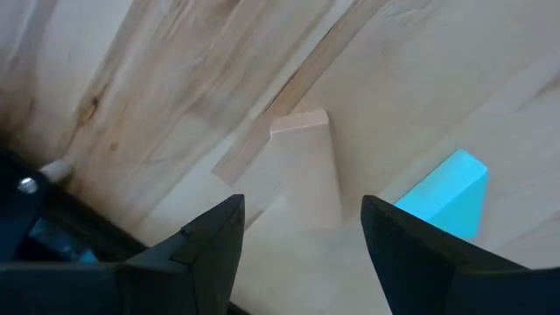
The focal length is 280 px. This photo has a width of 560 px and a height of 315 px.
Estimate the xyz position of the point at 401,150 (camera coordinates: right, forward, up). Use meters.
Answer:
(0.074, 0.176, 0.006)

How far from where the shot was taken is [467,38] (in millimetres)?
148

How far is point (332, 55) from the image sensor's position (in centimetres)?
15.7

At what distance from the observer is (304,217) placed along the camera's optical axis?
0.167 meters

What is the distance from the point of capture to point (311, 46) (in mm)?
156

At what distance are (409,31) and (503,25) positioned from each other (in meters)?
0.047

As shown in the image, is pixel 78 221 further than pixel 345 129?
Yes

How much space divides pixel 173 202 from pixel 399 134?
0.529 ft

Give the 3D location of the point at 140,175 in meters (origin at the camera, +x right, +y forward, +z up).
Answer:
(-0.100, 0.200, -0.011)

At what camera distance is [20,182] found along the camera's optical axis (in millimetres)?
191

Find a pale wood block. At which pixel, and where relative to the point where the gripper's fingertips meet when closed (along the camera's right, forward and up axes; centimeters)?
(301,171), offset (0.1, 4.7, 1.3)

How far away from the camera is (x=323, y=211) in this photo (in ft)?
0.542

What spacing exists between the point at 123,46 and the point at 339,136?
0.455 feet

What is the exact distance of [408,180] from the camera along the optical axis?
0.184m

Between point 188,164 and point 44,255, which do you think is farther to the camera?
point 44,255

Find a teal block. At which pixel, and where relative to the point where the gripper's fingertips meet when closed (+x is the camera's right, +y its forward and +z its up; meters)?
(446,192), offset (0.081, 0.047, 0.001)

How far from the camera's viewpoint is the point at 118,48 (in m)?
0.165

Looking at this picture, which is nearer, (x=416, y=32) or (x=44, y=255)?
(x=416, y=32)

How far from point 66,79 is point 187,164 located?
9.0cm
